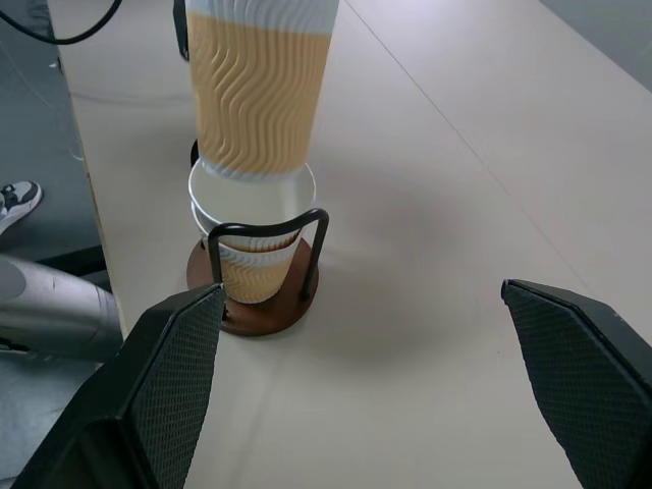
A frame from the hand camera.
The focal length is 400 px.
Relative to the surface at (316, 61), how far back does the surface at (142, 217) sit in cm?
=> 17.7 cm
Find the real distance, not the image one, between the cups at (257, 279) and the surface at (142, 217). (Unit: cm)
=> 14.6 cm
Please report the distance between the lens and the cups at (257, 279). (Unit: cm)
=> 25.9 cm
